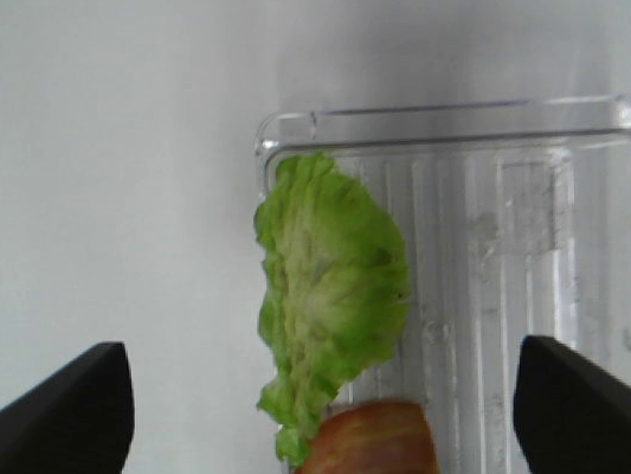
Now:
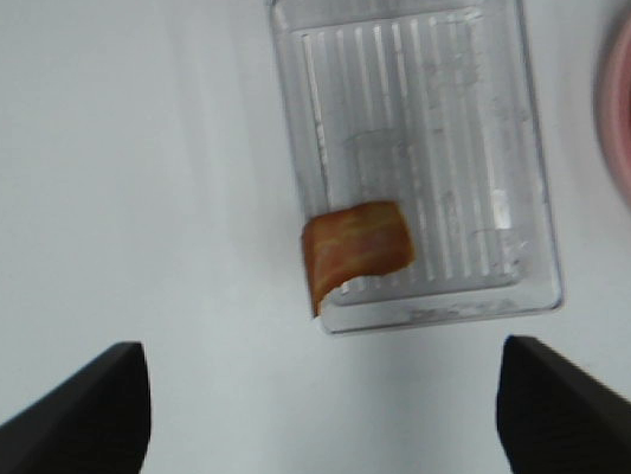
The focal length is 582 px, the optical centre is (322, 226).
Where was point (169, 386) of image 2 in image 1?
out of view
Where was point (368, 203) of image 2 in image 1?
[382, 403]
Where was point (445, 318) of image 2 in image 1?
out of view
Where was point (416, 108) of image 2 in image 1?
[461, 279]
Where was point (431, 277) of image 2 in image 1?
out of view
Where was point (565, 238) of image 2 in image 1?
out of view
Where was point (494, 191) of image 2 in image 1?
hidden
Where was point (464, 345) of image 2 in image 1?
out of view
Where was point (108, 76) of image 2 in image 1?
[25, 203]
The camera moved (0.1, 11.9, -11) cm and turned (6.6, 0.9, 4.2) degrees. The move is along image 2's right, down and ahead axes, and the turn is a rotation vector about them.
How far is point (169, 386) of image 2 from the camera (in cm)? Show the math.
In image 1: out of view, so can't triangulate
Depth ≈ 36.6 cm
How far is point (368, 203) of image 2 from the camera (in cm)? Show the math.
In image 1: (382, 403)
Lens distortion: small
Without the rotation = (382, 403) rotated by (-6.6, -0.9, -4.2) degrees = (391, 474)
Shift in y = 474 - 203 = 271 px
Pixels from centre = 474 - 226 = 248 px
Depth = (focal length × move down - pixels from centre × move ahead) / shift = (582 × 11.9 - 248 × (-11)) / 271 = (6925.8 - (-2728)) / 271 = 9653.8 / 271 = 35.6 cm
